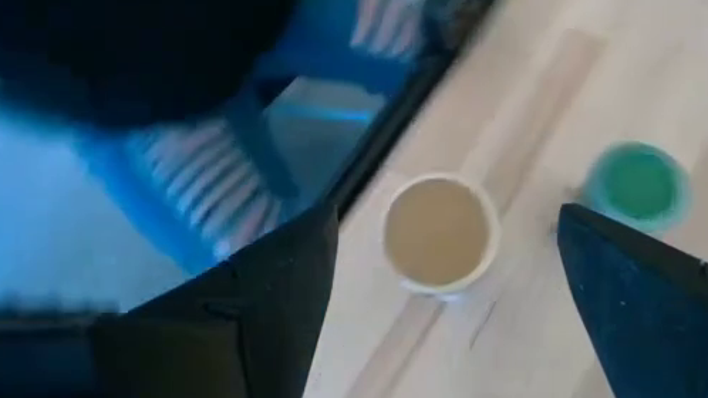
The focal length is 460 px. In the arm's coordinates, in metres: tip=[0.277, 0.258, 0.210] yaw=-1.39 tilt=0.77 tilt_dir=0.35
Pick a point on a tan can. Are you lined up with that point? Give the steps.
Tan can: pixel (441, 230)
Going straight down, the gripper lands at: (471, 280)
Offset right in the picture ~ -0.013 m
Offset up in the picture ~ 0.024 m
Picture right, in the arm's axes = (cos(yaw), sin(yaw)) = (cos(-1.39), sin(-1.39)) = (0.180, -0.984)
Picture up, in the arm's axes = (-sin(yaw), cos(yaw)) = (0.984, 0.180)
Move = offset right * picture right + offset up * picture up = -0.013 * (0.180, -0.984) + 0.024 * (0.984, 0.180) = (0.021, 0.017) m
Goal = tip + move = (0.277, 0.258) + (0.021, 0.017) = (0.298, 0.275) m
Length of the move = sqrt(0.021**2 + 0.017**2) = 0.027 m
Lined up (within 0.02 m)? 0.027 >= 0.02, so no
